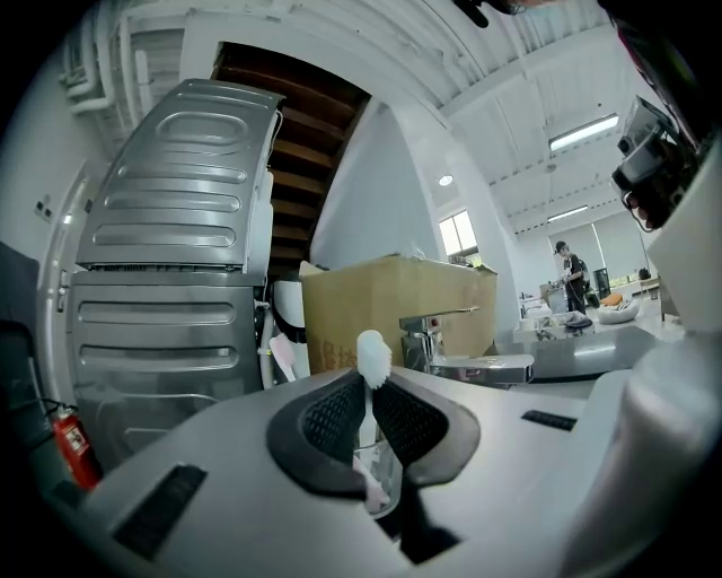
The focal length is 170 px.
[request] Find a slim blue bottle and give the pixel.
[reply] slim blue bottle not found
